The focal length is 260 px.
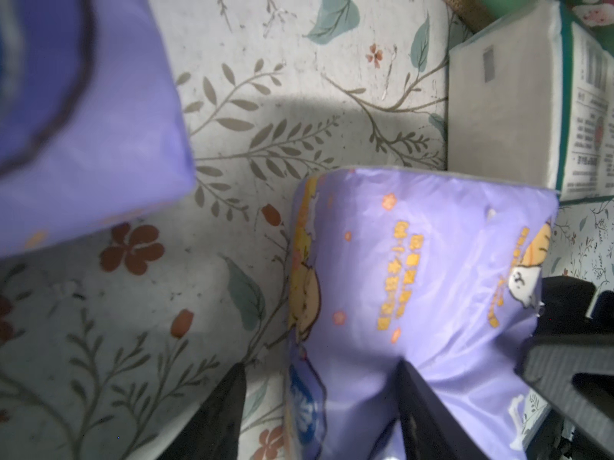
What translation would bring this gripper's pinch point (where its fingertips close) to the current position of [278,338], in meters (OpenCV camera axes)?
(-0.017, -0.006, 0.018)

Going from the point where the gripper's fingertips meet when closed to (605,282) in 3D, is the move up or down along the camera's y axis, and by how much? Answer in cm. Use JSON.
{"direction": "down", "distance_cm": 2.7}

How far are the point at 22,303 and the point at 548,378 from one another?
160 millimetres

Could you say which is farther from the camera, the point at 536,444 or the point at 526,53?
the point at 536,444

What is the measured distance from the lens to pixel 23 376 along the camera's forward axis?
75mm

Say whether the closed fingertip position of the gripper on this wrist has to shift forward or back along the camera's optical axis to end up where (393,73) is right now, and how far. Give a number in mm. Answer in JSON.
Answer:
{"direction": "forward", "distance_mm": 39}

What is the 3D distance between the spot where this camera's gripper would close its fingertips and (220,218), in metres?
0.066

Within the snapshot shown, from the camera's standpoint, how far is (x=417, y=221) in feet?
0.252

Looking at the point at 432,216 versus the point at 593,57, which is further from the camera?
the point at 593,57

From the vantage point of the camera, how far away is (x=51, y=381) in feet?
0.257

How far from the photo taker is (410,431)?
0.078m

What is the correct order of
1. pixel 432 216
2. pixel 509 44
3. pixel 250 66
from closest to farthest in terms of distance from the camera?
pixel 432 216 → pixel 250 66 → pixel 509 44

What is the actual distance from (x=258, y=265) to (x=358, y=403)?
0.058m

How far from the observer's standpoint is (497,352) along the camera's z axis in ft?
0.318

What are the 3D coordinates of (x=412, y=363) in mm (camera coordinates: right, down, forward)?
(37, 44, 90)

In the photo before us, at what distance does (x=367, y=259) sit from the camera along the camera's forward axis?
0.076 metres

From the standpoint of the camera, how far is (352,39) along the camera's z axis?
120 mm

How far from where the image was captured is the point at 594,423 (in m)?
0.078

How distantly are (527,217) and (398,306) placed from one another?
0.059 metres

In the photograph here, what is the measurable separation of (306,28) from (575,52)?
0.406 ft

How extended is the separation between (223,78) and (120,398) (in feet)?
0.351

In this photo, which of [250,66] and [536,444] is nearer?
[250,66]

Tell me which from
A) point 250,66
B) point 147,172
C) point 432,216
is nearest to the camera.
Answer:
point 147,172

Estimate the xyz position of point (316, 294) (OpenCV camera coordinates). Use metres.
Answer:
(0.003, 0.019, 0.081)

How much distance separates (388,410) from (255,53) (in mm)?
130

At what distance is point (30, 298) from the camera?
0.075 metres

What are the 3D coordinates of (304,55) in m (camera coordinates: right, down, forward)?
(-0.001, -0.069, 0.109)
